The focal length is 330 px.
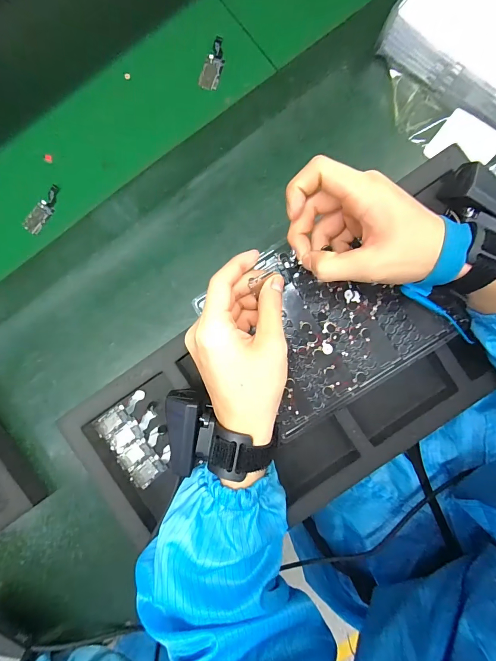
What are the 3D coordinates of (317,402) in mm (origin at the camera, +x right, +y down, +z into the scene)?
(69, 71, 329)

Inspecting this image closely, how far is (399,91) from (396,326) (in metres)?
0.252

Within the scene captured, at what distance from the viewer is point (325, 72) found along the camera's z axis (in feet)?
1.192

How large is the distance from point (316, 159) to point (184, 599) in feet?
1.087

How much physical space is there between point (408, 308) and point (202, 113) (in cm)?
31.2

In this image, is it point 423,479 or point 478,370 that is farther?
point 423,479

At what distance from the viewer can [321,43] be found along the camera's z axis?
367 mm

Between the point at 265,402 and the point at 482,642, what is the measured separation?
19.3 cm

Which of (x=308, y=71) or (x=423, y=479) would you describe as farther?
(x=423, y=479)

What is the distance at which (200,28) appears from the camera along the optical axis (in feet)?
1.235

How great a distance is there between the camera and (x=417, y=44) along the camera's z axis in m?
0.328

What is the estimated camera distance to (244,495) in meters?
0.250

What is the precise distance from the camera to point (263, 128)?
1.199ft

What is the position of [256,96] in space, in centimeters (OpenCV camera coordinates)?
(1.0, -25.9, 36.8)

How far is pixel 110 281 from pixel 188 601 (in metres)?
0.303

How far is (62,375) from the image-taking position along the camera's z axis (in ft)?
1.236

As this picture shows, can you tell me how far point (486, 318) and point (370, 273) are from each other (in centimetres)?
12.7

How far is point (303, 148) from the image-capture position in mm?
362

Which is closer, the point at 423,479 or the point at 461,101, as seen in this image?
the point at 461,101

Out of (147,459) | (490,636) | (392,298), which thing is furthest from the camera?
(147,459)

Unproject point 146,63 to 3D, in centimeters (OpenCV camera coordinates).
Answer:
(-11.6, -30.4, 38.0)

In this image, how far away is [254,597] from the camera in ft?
0.837

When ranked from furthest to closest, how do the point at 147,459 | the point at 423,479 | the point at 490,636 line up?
the point at 423,479 > the point at 147,459 > the point at 490,636
